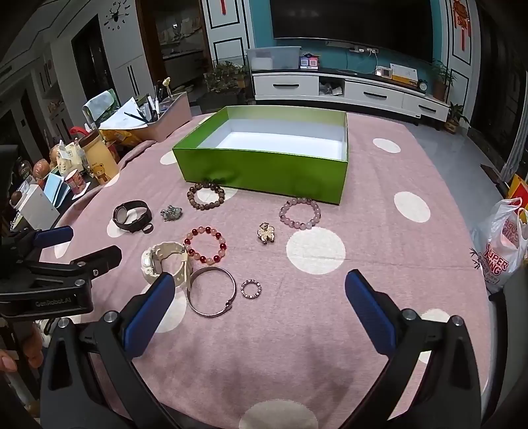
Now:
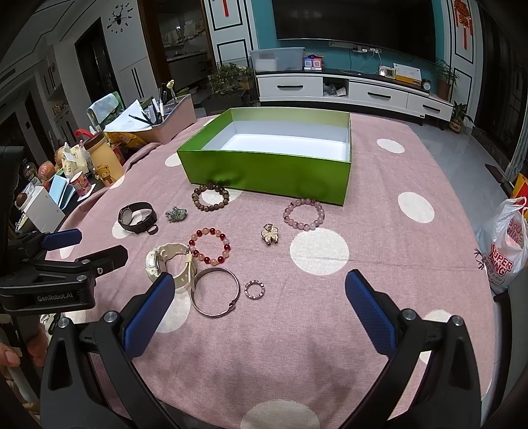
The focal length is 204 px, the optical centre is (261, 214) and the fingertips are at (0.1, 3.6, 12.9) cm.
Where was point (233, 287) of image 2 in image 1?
[229, 286]
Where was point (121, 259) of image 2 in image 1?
[115, 259]
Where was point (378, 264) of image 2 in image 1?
[373, 263]
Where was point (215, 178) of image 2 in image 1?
[211, 176]
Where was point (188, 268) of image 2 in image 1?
[184, 267]
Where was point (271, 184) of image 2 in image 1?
[266, 183]
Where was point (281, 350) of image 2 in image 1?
[277, 350]
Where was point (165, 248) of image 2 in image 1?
[160, 247]
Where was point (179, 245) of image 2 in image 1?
[174, 244]
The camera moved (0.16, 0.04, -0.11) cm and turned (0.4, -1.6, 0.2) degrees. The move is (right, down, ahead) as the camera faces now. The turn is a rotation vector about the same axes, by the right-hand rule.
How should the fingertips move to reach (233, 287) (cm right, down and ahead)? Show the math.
Match in image 1: (229, 286)
Lens distortion: small
Corrected for the turn = (229, 286) rotated by (-0.4, 1.6, -0.2) degrees = (235, 287)
Shift in x = 235 - 233 = 2 px, too small to triangulate
Estimated depth: about 21.9 cm
Right of the camera: about -3.2 cm
Down from the camera: about 8.2 cm
From the fingertips = (right, down, depth) - fingertips = (-3.2, 8.2, 21.9) - (0.1, 3.6, 12.9) = (-3.3, 4.6, 9.0) cm
Would closing now pinch that exact spot? no
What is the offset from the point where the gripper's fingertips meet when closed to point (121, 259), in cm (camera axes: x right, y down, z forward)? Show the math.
Match in image 1: (115, 259)
Lens distortion: too large to triangulate
Estimated depth: about 14.0 cm
Right of the camera: about -11.9 cm
Down from the camera: about 3.8 cm
From the fingertips = (right, down, depth) - fingertips = (-11.9, 3.8, 14.0) - (0.1, 3.6, 12.9) = (-12.0, 0.2, 1.1) cm
Would closing now pinch that exact spot? no
